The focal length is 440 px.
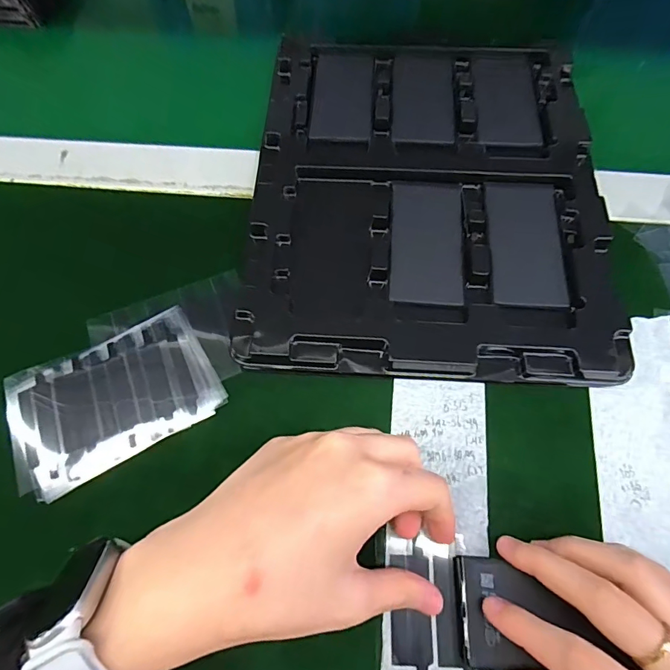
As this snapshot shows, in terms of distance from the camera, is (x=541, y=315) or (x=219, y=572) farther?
(x=541, y=315)

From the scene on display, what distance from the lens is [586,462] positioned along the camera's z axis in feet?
0.767

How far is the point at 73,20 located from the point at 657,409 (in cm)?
57.7

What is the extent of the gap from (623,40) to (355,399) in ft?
1.526

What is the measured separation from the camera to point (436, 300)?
0.843 feet

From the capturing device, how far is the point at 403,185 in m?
0.293

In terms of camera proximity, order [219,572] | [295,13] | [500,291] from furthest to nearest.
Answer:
[295,13] > [500,291] > [219,572]

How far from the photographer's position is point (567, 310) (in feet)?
0.812

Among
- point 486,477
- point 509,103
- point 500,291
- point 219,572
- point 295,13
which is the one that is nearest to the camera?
point 219,572

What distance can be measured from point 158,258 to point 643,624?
367mm

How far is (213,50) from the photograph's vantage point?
475 millimetres

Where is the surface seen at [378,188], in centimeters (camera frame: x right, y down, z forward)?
(2.9, -9.8, 29.5)

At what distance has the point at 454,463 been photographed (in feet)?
0.775

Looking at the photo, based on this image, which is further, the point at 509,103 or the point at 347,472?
the point at 509,103

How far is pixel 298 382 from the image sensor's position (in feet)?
0.843

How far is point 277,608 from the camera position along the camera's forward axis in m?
0.160

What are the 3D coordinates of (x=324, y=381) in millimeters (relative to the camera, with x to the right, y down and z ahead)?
(-6, 27, 258)

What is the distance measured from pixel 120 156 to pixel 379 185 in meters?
0.194

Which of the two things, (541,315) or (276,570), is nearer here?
(276,570)

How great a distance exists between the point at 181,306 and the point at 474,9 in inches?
16.33

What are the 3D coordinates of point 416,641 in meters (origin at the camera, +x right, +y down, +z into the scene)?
(0.038, 0.143, 0.206)

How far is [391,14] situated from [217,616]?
1.717 feet

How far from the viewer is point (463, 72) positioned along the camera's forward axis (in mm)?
331
